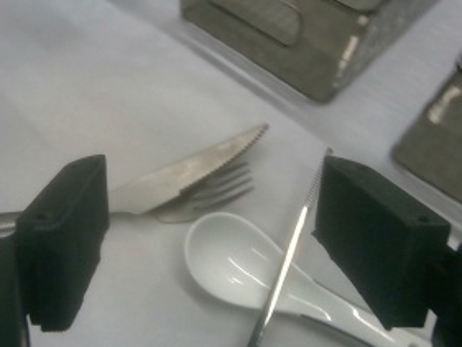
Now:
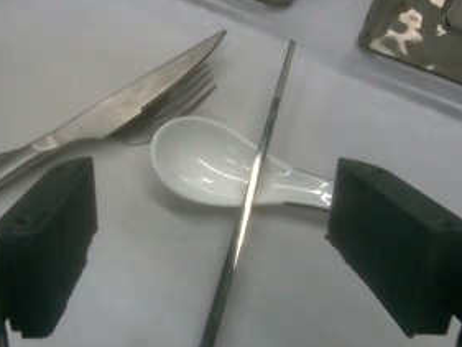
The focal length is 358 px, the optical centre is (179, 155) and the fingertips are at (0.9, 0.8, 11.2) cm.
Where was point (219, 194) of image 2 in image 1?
[242, 296]
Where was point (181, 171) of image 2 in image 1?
[210, 267]
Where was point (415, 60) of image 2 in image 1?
[445, 185]
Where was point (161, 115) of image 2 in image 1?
[196, 199]
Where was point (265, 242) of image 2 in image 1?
out of view
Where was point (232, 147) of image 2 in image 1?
[261, 251]
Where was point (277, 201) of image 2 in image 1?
[294, 312]
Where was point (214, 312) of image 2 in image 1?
out of view
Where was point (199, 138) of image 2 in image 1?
[232, 237]
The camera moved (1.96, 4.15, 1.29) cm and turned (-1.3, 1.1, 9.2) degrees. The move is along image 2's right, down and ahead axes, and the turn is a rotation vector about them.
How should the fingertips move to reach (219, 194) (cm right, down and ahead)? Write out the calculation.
In image 1: (242, 296)
Lens distortion: small
Without the rotation = (242, 296) rotated by (1.3, -1.1, -9.2) degrees = (255, 275)
Parallax in y = 275 - 194 = 81 px
Pixels from centre = 275 - 155 = 120 px
Depth = (focal length * move down - pixels from centre * move ahead) / parallax = (358 * 4.15 - 120 * 1.29) / 81 = (1485.7 - 154.8) / 81 = 1330.9 / 81 = 16.4 cm
Right of the camera = (x - centre x) * depth / focal length = (219 - 179) * 16.4 / 358 = 1.8 cm
Down from the camera = (y - centre y) * depth / focal length = (194 - 155) * 16.4 / 358 = 1.8 cm
From the fingertips = (right, down, depth) - fingertips = (1.8, 1.8, 16.4) - (0.9, 0.8, 11.2) = (0.9, 1.0, 5.2) cm
If I closed now, would that point be between the fingertips? no
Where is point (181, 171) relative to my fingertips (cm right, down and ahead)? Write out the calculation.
In image 1: (210, 267)
Lens distortion: small
Without the rotation = (210, 267) rotated by (1.3, -1.1, -9.2) degrees = (220, 252)
Parallax in y = 252 - 171 = 81 px
Pixels from centre = 252 - 155 = 97 px
Depth = (focal length * move down - pixels from centre * move ahead) / parallax = (358 * 4.15 - 97 * 1.29) / 81 = (1485.7 - 125.13) / 81 = 1360.57 / 81 = 16.8 cm
Right of the camera = (x - centre x) * depth / focal length = (181 - 179) * 16.8 / 358 = 0.1 cm
Down from the camera = (y - centre y) * depth / focal length = (171 - 155) * 16.8 / 358 = 0.8 cm
From the fingertips = (right, down, depth) - fingertips = (0.1, 0.8, 16.8) - (0.9, 0.8, 11.2) = (-0.8, 0.0, 5.6) cm
If I closed now, would that point be between the fingertips? no
